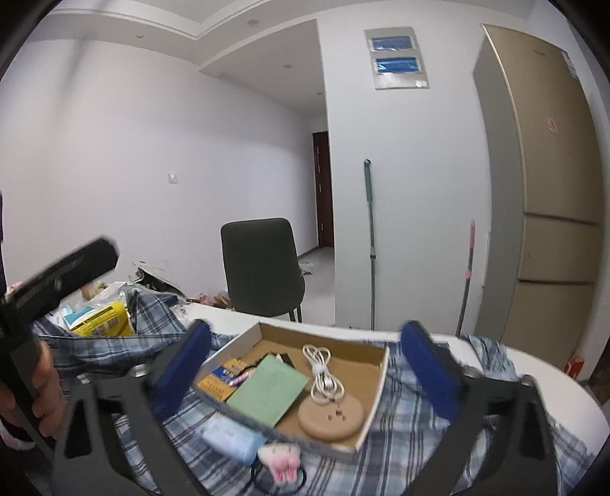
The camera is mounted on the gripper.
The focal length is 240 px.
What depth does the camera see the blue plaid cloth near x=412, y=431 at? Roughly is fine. About 20 centimetres.
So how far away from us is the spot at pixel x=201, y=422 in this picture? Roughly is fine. About 23 centimetres.
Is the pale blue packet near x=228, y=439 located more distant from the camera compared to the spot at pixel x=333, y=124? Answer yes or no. No.
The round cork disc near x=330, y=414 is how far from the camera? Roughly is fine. About 24 centimetres.
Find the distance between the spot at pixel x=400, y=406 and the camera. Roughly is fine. About 25 centimetres.
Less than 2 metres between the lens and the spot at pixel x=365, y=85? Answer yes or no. Yes.
